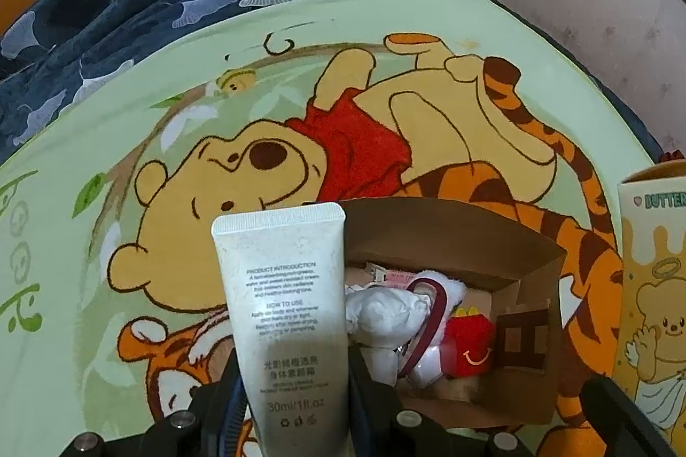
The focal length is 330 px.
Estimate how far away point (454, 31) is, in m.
0.507
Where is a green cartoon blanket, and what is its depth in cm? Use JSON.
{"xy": [92, 318], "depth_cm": 42.3}
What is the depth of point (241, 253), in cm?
10.3
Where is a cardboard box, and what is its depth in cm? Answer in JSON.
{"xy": [511, 265], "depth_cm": 26.6}
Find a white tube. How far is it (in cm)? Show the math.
Location: (279, 258)
Opposite edges: (240, 369), (346, 357)
Size in pixels = √((346 − 240)² + (369 − 357)²) = 107 px
Actual size ≈ 3.2 cm
Distance from the camera = focal length × actual size ÷ size in pixels = 330 × 3.2 ÷ 107 = 9.9 cm
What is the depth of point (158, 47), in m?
0.600
